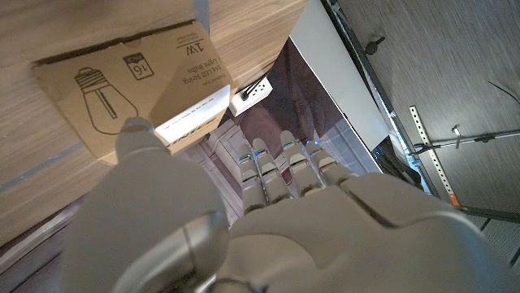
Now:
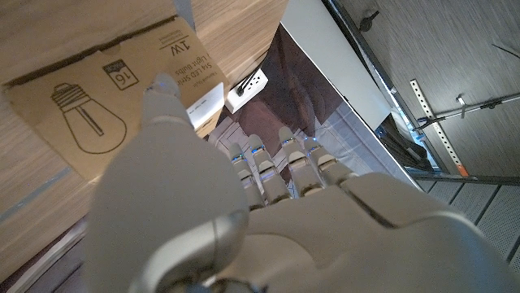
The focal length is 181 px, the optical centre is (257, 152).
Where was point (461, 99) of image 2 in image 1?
[456, 130]
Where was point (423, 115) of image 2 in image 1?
[420, 142]
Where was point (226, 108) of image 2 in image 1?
[229, 111]
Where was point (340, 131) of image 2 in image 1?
[337, 146]
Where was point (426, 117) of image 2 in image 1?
[423, 143]
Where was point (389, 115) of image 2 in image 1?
[387, 137]
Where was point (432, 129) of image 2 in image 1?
[428, 155]
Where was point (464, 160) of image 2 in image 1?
[456, 190]
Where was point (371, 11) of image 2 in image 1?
[377, 37]
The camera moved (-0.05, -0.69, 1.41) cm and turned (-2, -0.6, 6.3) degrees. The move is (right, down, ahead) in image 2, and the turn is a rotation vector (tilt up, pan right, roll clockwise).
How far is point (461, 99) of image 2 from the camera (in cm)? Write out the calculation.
In image 1: (456, 130)
Lens distortion: small
With the camera's turn undone = (456, 130) rotated by (2, 0.6, -6.3) degrees = (458, 101)
Disparity in x = 458 - 461 = -3 px, too small to triangulate
Depth ≈ 118.8 cm
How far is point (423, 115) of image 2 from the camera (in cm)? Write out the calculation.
In image 1: (420, 142)
Lens distortion: small
With the camera's turn undone = (420, 142) rotated by (2, 0.6, -6.3) degrees = (422, 117)
Disparity in y = 117 - 115 = 2 px, too small to triangulate
Depth ≈ 144.6 cm
